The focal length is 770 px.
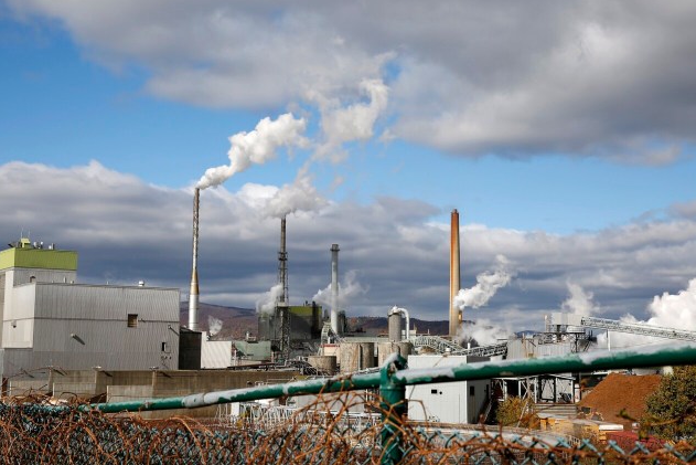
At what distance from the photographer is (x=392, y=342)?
203 ft

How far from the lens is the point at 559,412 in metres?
43.4

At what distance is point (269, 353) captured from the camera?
75783 millimetres

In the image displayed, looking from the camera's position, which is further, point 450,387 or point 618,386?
point 618,386

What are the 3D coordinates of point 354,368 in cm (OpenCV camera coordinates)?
(50, 1019, 5831)

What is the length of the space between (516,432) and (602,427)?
29.3 m

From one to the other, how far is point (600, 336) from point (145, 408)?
59.3 metres

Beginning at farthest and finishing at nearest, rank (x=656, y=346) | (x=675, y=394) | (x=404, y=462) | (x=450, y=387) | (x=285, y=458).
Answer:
1. (x=450, y=387)
2. (x=675, y=394)
3. (x=285, y=458)
4. (x=404, y=462)
5. (x=656, y=346)

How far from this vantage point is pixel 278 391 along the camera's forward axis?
319 centimetres

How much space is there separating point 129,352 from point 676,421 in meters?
47.5

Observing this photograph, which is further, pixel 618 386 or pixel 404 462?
pixel 618 386

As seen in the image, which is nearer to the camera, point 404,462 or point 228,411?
point 404,462

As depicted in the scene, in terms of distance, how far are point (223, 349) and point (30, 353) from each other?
1678 cm

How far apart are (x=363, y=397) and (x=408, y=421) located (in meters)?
0.20

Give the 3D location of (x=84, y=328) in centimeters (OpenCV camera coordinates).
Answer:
(-1534, 558, 4540)

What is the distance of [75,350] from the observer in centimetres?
4503

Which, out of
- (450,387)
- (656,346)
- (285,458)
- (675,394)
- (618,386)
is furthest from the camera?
(618,386)

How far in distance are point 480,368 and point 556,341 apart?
5686 cm

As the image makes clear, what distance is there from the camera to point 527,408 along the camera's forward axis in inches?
99.7

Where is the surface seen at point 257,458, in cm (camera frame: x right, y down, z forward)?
(-37, 92, 318)

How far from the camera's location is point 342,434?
9.36ft

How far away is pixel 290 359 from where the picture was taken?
67.0 m

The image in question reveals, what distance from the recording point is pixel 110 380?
39071 millimetres
